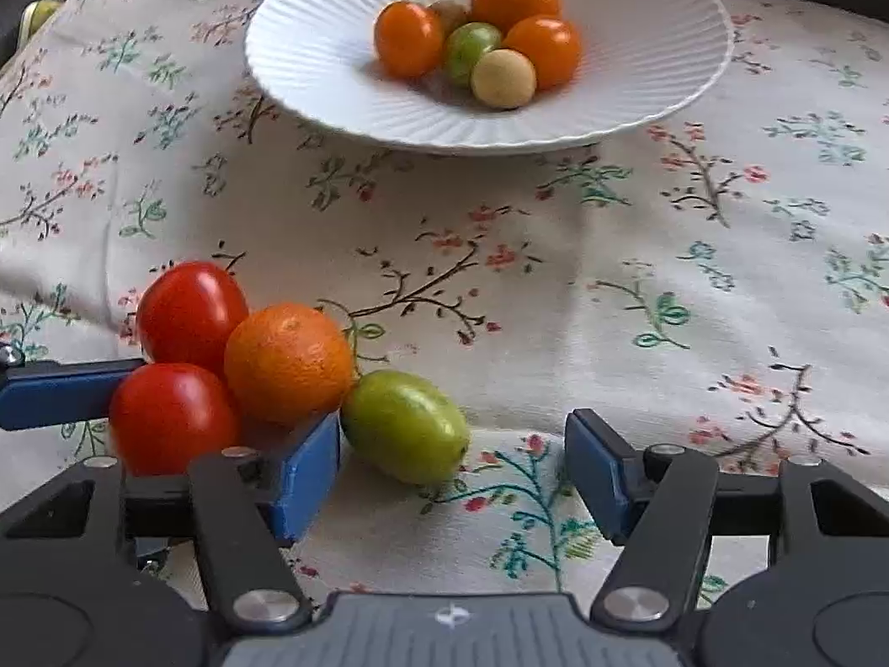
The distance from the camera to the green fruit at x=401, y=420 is 15 cm.
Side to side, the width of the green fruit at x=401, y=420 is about 3 cm.
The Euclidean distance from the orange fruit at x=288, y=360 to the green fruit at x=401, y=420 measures 4 cm.
